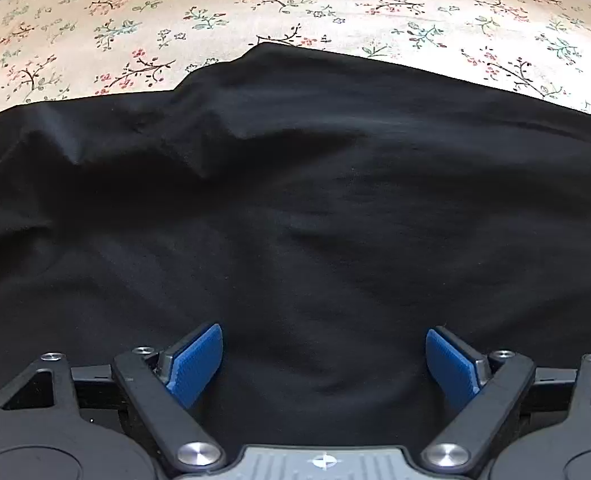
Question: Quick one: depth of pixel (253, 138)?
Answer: The estimated depth of pixel (253, 138) from the camera is 17.2 cm.

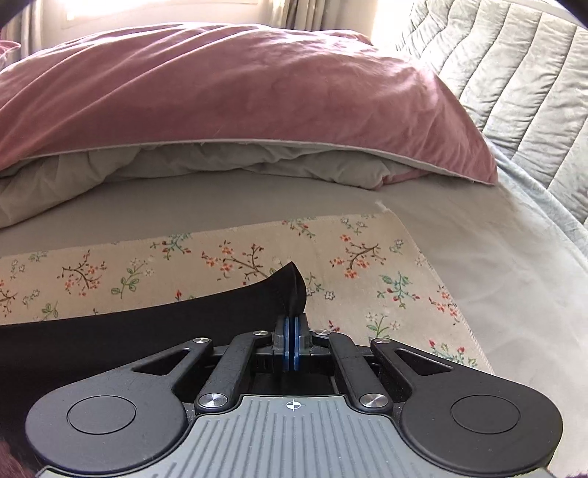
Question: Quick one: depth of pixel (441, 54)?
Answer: The estimated depth of pixel (441, 54) from the camera is 67.3 cm.

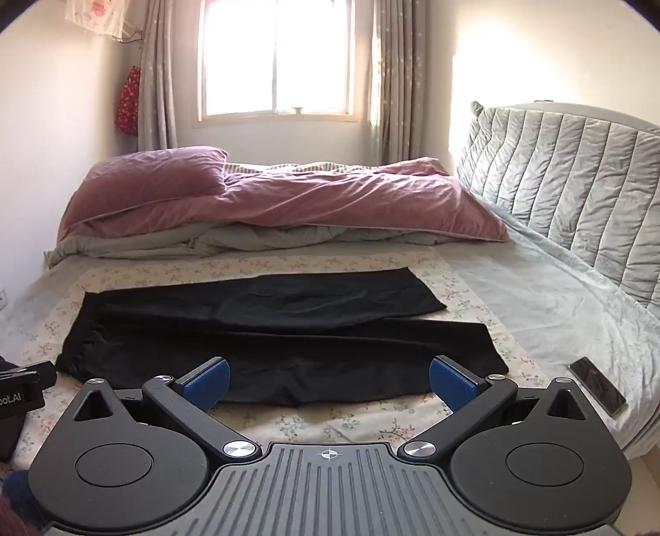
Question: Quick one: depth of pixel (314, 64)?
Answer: The estimated depth of pixel (314, 64) from the camera is 217.0 cm.

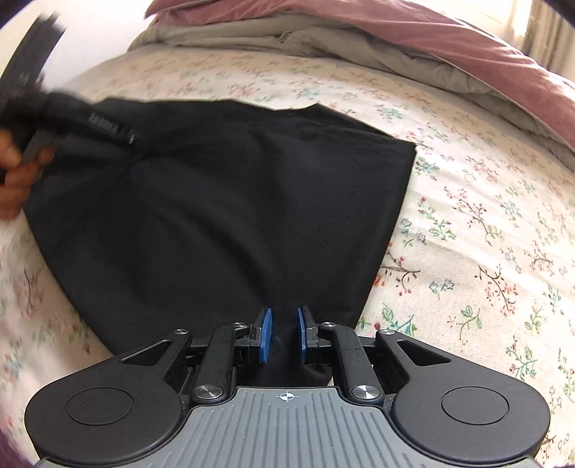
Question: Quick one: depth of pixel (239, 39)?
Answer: The estimated depth of pixel (239, 39) from the camera is 53.5 cm.

